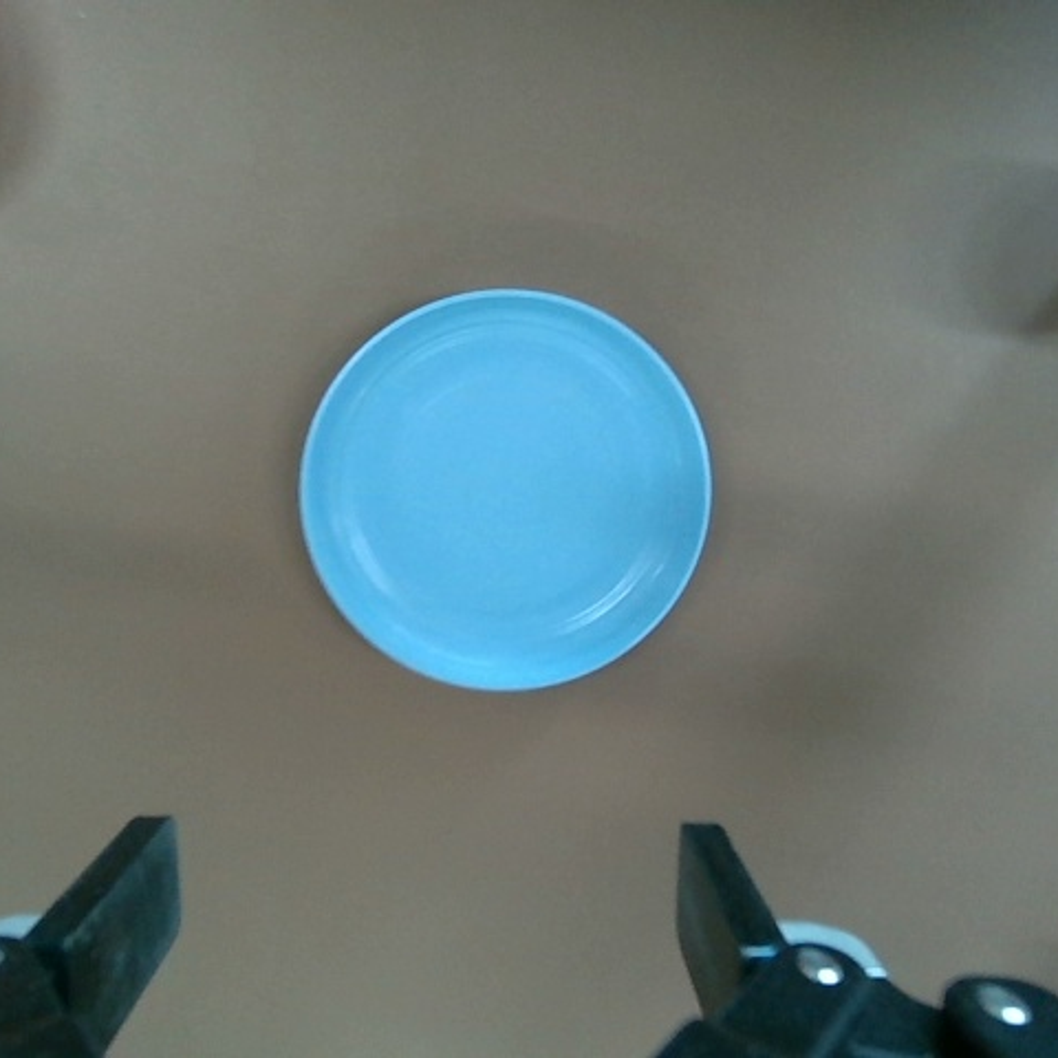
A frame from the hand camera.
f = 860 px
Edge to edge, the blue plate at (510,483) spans 20.2 centimeters.
